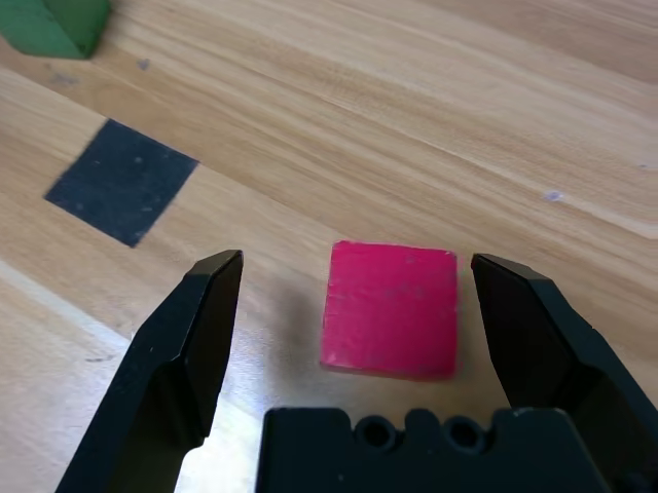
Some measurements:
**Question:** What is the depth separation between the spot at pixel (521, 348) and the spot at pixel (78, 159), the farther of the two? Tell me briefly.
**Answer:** Depth difference is 10.0 cm.

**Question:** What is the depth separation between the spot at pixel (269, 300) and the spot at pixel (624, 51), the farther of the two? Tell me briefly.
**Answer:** Depth difference is 2.7 cm.

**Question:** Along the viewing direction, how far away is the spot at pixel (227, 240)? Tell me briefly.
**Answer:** Close to 17.7 cm.

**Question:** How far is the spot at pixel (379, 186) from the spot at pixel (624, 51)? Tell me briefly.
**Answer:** About 13.8 cm, straight-line.

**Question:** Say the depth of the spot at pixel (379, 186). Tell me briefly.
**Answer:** 17.9 cm, roughly.

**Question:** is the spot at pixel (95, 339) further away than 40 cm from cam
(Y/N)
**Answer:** N

